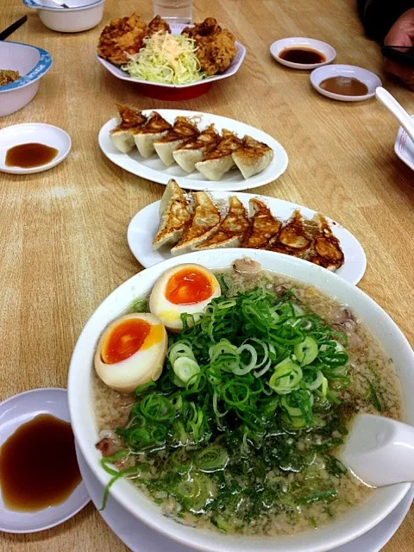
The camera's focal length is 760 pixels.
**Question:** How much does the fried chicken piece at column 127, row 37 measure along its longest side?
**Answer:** About 87 millimetres.

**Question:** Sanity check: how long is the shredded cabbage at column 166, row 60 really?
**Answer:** That's around 88 millimetres.

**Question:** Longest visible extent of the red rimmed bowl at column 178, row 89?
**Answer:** About 156 millimetres, I think.

